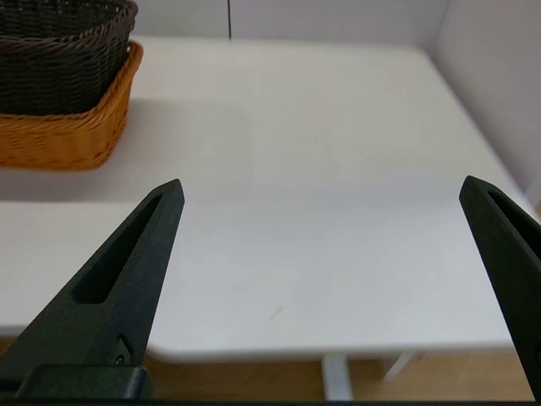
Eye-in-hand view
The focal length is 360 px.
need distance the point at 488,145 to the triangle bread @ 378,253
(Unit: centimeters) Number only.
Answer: no triangle bread visible
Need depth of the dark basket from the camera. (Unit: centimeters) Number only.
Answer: 34.8
